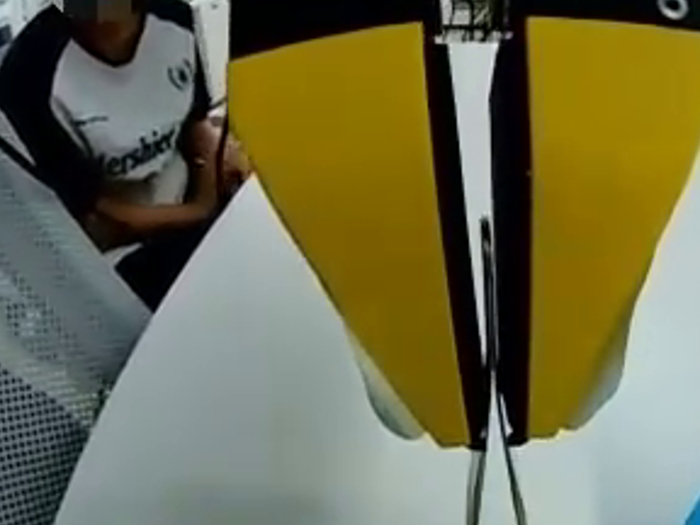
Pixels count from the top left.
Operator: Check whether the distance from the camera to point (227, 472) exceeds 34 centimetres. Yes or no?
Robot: No.
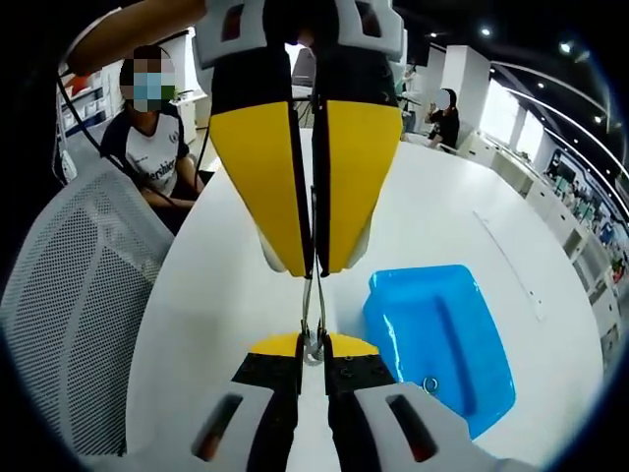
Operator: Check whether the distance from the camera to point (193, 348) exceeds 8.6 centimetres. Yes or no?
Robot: Yes.
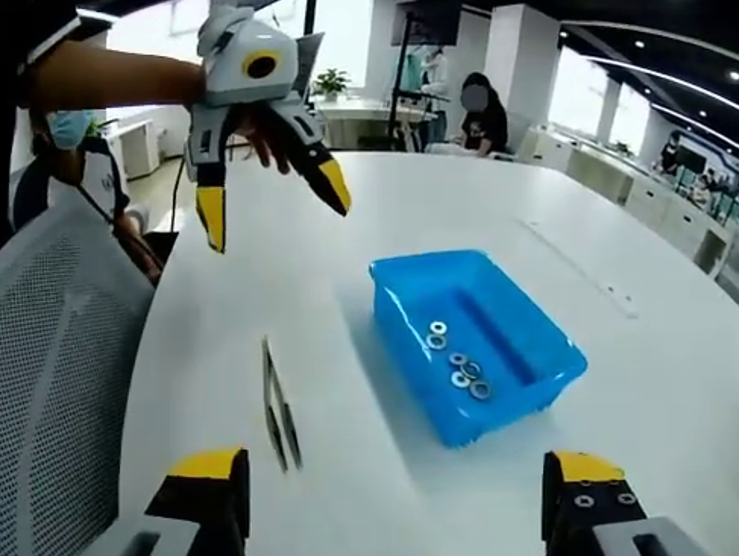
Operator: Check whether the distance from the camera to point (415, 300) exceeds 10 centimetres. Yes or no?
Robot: Yes.
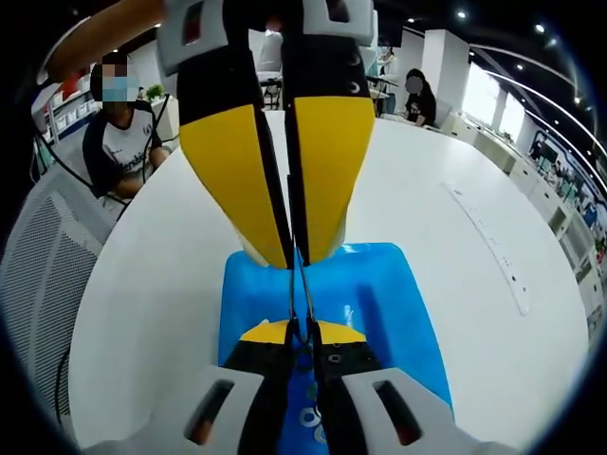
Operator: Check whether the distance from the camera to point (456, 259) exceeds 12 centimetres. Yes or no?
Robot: Yes.
